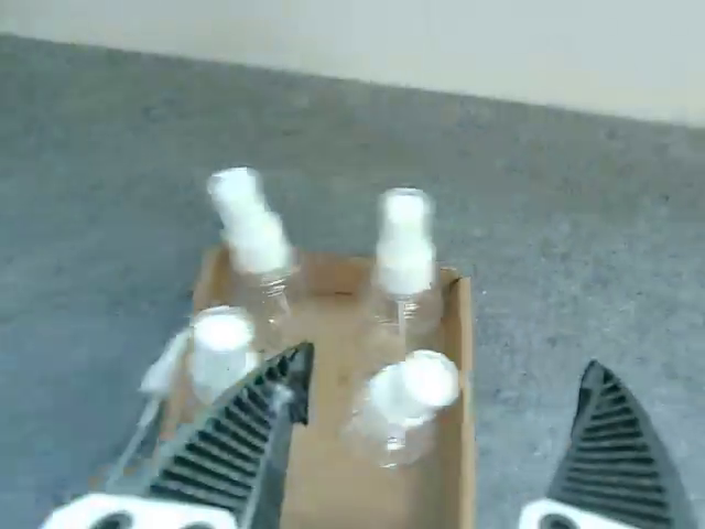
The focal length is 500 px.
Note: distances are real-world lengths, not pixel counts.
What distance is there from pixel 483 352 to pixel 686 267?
162mm

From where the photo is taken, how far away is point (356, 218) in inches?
13.79

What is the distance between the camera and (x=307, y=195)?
357mm

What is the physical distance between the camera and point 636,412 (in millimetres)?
96

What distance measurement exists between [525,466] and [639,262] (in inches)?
6.47

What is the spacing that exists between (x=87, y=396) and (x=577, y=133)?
389 millimetres

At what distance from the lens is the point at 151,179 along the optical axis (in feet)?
1.172

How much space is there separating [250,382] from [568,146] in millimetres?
359

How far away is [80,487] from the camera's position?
10.47 inches

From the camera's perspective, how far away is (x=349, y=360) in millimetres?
302

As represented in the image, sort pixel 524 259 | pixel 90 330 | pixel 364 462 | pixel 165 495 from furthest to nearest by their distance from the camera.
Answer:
pixel 524 259 > pixel 90 330 > pixel 364 462 > pixel 165 495

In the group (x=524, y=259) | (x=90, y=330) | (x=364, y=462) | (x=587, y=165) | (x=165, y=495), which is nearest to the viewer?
(x=165, y=495)

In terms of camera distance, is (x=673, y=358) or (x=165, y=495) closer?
(x=165, y=495)

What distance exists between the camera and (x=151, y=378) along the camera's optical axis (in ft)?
0.912

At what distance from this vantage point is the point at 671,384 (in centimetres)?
30.6

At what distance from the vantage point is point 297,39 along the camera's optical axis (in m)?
0.389

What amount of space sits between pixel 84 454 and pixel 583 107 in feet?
1.401

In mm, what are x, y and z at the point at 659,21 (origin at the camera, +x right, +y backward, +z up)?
(201, -339, 167)

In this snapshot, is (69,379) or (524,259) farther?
(524,259)

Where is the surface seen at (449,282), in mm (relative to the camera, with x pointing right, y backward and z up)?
(50, -292, -10)

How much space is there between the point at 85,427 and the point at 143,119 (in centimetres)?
22.7

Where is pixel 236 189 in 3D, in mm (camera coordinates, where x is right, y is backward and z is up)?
(-48, -184, 28)

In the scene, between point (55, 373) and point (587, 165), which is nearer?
point (55, 373)
